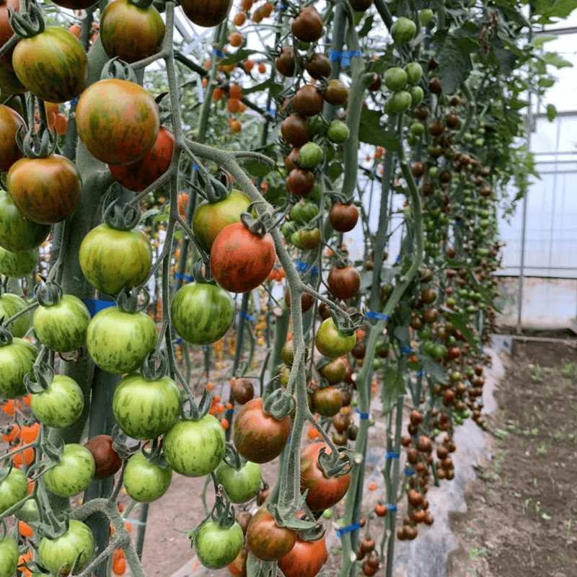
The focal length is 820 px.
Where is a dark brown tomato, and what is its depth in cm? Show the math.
Pixel: (45, 188)
Edges: (6, 179), (80, 195)
Size in the image = sqrt((80 - 6)^2 + (195 - 179)^2) = 76 px
True size: about 3.4 cm
Depth = focal length * true size / size in the image = 820 * 3.4 / 76 = 36.7 cm
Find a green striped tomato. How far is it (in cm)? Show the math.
Pixel: (52, 65)
Edges: (20, 40), (83, 89)
Size in the image = sqrt((83 - 20)^2 + (89 - 40)^2) = 80 px
True size: about 3.5 cm
Depth = focal length * true size / size in the image = 820 * 3.5 / 80 = 35.9 cm
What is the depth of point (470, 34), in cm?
97.0
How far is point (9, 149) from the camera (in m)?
0.395
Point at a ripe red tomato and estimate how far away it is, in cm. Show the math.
Pixel: (117, 121)
Edges: (94, 82), (140, 159)
Size in the image = sqrt((140 - 94)^2 + (159 - 82)^2) = 90 px
True size: about 3.7 cm
Depth = focal length * true size / size in the image = 820 * 3.7 / 90 = 33.7 cm
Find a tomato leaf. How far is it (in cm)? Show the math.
Pixel: (376, 131)
Edges: (360, 116), (397, 151)
Size in the image = sqrt((397 - 360)^2 + (151 - 116)^2) = 51 px
True size: about 5.3 cm
Depth = focal length * true size / size in the image = 820 * 5.3 / 51 = 85.2 cm
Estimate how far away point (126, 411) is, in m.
0.374
